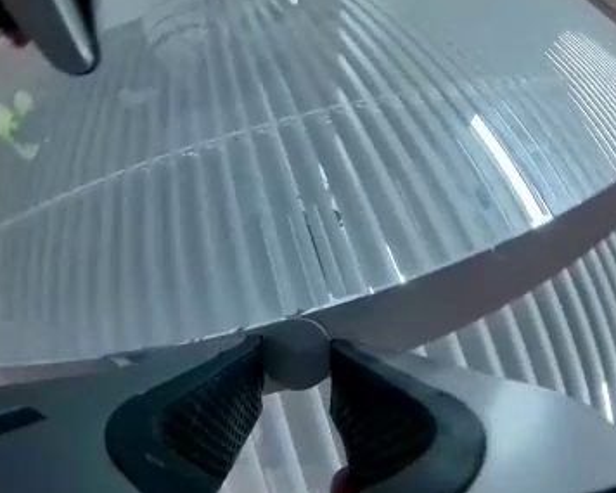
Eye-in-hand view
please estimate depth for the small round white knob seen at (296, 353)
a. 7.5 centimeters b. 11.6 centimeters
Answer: b
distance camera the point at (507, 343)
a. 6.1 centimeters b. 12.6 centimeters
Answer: b
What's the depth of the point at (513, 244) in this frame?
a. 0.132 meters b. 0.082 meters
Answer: a
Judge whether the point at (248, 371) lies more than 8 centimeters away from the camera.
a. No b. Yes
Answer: b
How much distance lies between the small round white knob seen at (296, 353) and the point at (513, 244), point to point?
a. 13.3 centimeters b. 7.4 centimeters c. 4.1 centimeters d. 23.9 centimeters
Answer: a
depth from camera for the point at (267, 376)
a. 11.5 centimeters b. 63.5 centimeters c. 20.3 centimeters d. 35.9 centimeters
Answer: a
